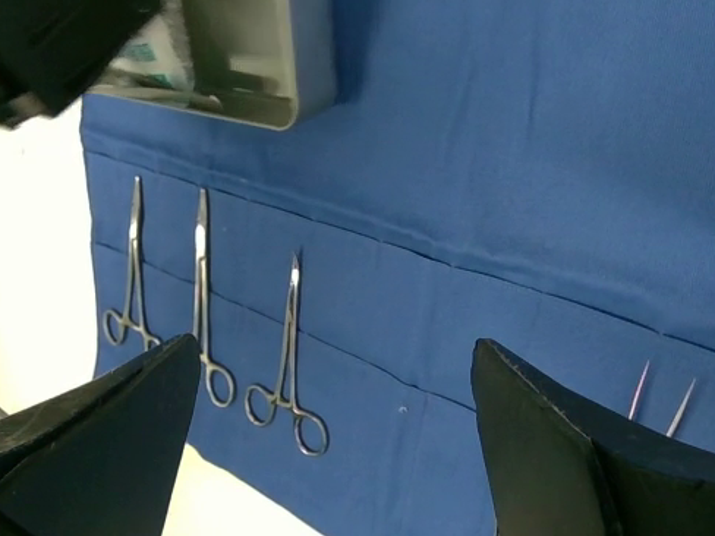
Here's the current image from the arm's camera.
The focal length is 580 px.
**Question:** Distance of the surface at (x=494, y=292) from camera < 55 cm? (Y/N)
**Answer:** Y

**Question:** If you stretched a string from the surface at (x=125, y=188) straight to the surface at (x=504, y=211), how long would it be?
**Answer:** About 0.269 m

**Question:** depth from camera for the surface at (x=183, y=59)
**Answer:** About 0.285 m

